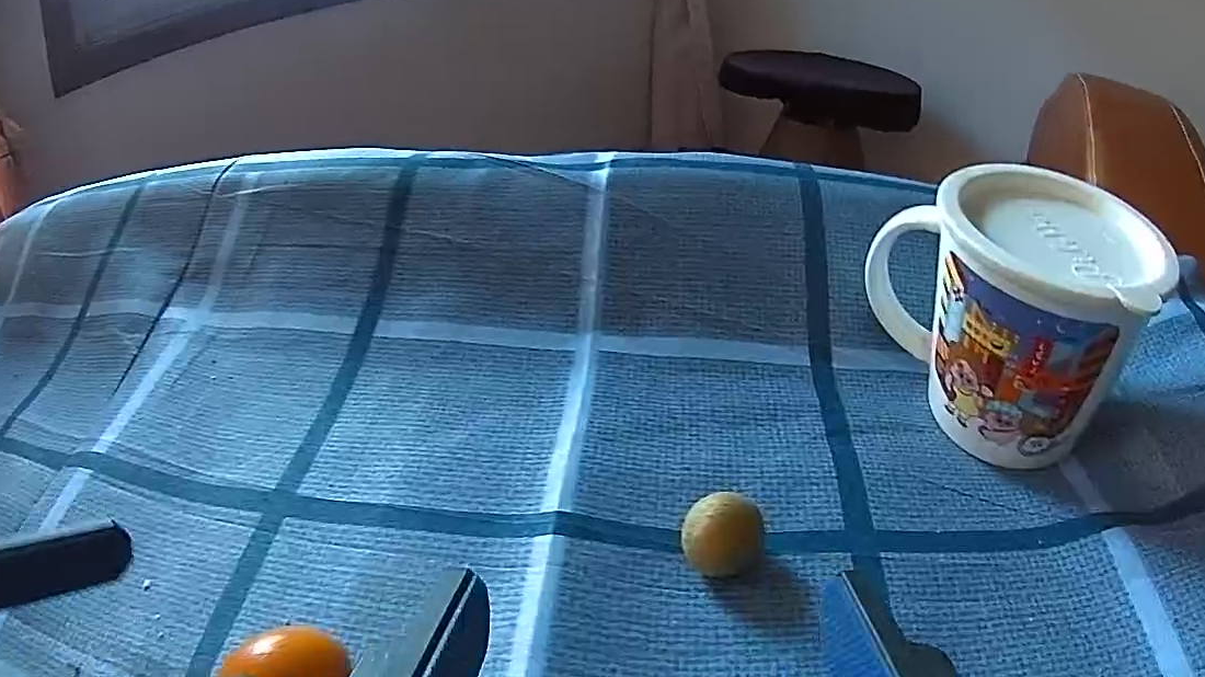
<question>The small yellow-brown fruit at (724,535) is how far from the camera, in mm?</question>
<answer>197 millimeters, roughly.</answer>
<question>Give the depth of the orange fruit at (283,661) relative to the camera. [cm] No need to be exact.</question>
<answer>14 centimeters, roughly.</answer>
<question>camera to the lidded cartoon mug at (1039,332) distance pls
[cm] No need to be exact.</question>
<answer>The camera is 20 centimeters from the lidded cartoon mug at (1039,332).</answer>
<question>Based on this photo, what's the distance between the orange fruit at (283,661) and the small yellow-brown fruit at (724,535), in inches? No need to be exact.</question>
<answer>Roughly 5 inches in a straight line.</answer>
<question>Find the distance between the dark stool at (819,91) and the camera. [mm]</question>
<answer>Roughly 1666 millimeters.</answer>
